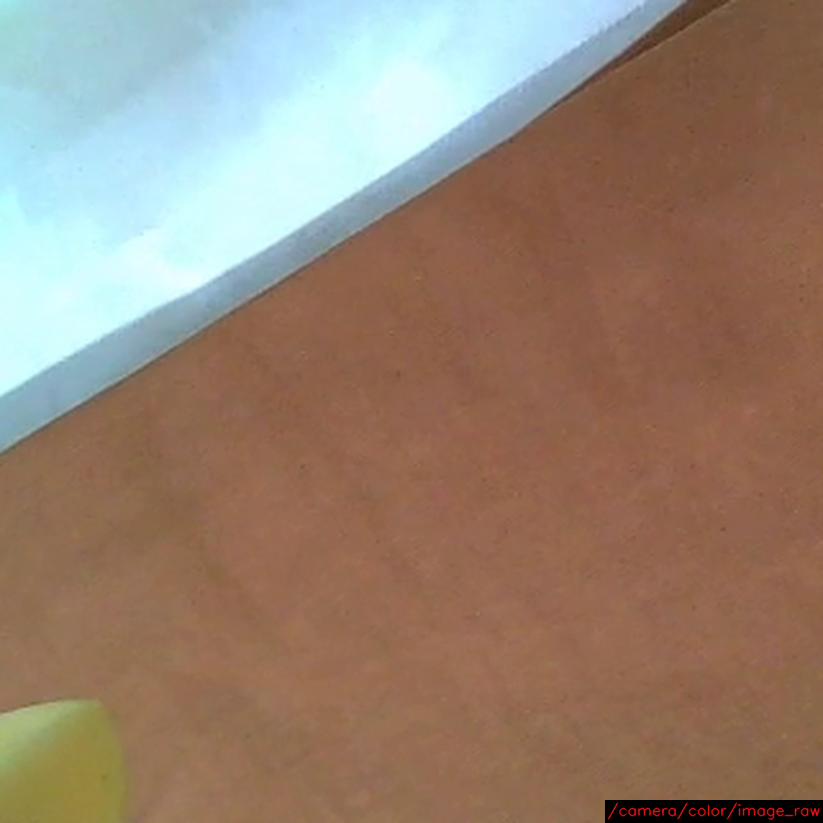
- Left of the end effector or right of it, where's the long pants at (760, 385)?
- right
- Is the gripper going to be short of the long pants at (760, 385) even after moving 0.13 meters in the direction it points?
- no
